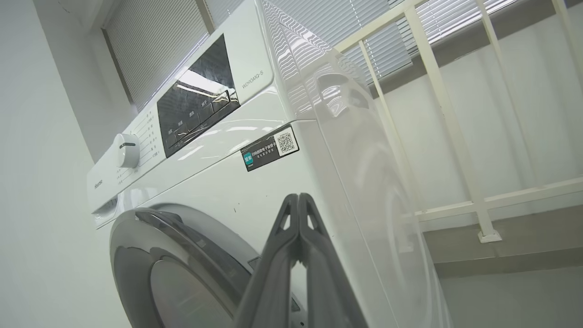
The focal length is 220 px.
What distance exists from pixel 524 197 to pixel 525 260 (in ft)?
0.878

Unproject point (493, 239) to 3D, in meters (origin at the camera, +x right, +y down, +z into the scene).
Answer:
(0.814, 0.228, 0.861)

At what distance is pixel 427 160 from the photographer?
101.4cm

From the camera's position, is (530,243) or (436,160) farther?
(436,160)

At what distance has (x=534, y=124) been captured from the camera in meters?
0.794

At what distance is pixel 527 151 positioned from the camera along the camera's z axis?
2.707 ft

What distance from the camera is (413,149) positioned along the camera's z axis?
40.55 inches

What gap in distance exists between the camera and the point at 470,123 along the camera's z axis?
89.7cm

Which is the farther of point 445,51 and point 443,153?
point 443,153

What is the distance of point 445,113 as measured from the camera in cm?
91.5

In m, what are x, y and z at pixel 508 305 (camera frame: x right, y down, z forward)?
(0.675, 0.382, 0.649)

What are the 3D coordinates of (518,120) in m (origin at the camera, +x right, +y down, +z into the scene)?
(0.871, -0.239, 0.806)

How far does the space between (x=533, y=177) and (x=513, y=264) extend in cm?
36.7

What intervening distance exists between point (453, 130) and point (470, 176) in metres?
0.212

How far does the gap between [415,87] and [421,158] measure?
0.320m

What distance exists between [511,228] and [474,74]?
640 mm

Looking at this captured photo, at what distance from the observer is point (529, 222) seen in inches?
32.97

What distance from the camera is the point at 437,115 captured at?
3.147 feet

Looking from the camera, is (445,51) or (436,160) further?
(436,160)

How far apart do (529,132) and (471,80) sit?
0.980 feet

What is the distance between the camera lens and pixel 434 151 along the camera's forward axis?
994 mm
